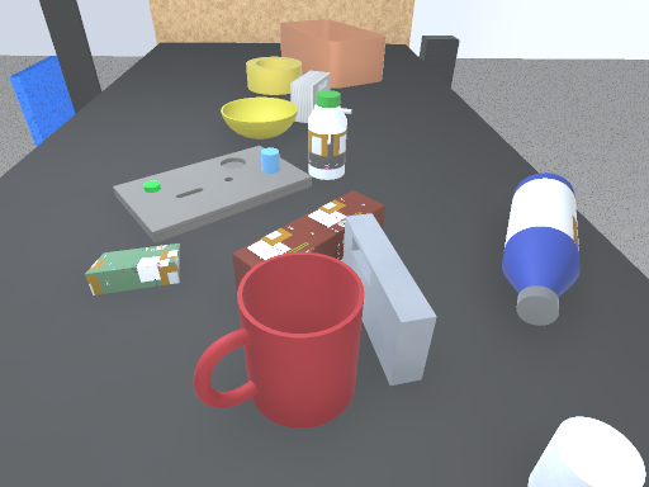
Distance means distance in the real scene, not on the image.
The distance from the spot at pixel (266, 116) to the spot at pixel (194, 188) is 0.269 m.
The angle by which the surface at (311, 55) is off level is 90°.
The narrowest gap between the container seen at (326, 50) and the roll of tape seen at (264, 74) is 0.040 m.
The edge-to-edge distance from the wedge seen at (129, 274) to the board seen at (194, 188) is 0.006 m.
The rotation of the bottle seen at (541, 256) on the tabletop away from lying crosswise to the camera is 66°.
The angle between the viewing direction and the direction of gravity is 54°.
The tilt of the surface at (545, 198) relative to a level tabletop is 10°.
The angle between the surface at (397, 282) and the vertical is 90°.
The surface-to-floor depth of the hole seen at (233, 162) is 0.006 m.
